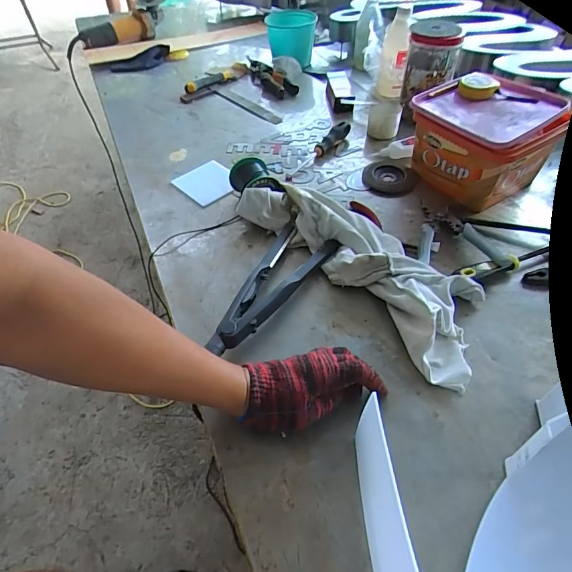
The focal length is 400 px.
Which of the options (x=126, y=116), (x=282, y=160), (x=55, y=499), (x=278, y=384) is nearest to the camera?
(x=278, y=384)

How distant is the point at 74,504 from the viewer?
1077 mm

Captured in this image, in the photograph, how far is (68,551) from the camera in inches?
39.72

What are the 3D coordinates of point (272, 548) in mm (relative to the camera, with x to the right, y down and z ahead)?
(-12, 243, 373)

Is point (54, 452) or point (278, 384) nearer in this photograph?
point (278, 384)

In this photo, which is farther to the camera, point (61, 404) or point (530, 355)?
point (61, 404)

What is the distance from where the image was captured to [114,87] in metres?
1.077

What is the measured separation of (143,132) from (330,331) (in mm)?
659

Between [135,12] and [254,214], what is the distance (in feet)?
3.402

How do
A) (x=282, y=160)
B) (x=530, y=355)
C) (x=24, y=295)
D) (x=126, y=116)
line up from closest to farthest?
(x=24, y=295) < (x=530, y=355) < (x=282, y=160) < (x=126, y=116)

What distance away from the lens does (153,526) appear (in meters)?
1.043

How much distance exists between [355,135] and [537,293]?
1.687 ft

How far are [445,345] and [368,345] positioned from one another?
0.317 ft

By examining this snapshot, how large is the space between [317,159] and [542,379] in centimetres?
54.7

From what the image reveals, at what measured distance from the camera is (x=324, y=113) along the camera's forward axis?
3.071ft

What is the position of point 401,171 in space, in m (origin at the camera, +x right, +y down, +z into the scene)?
(0.218, -0.217, 0.759)

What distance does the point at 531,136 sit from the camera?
611mm

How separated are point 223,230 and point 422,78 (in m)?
0.548

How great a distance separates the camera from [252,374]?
0.432 metres

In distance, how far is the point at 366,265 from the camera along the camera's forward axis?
55.9cm

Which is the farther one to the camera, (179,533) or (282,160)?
(179,533)

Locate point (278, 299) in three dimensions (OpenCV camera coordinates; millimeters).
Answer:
(-10, 18, 540)

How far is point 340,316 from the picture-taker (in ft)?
1.801
